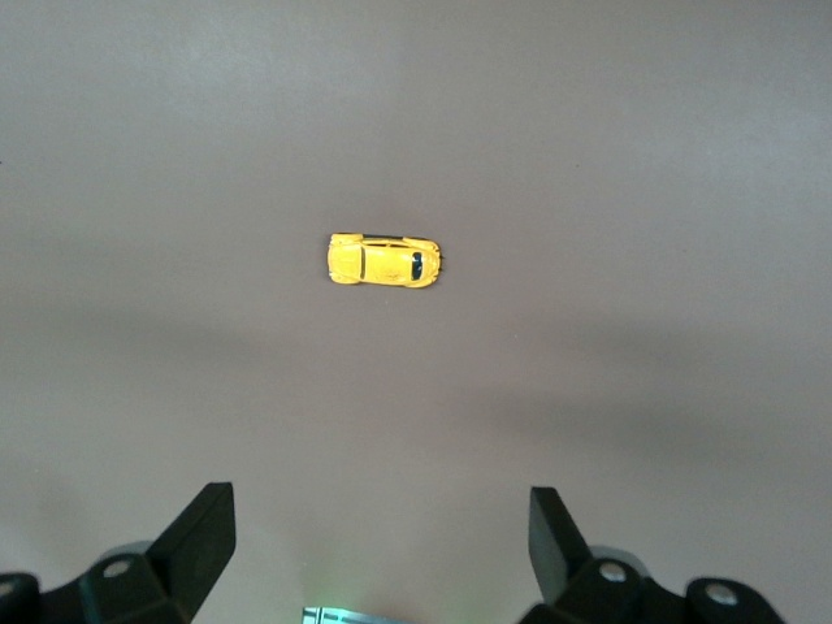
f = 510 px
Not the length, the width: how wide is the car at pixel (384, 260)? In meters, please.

approx. 0.045m

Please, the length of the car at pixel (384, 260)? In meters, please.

approx. 0.106m

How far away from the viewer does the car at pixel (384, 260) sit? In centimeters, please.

approx. 45.8cm

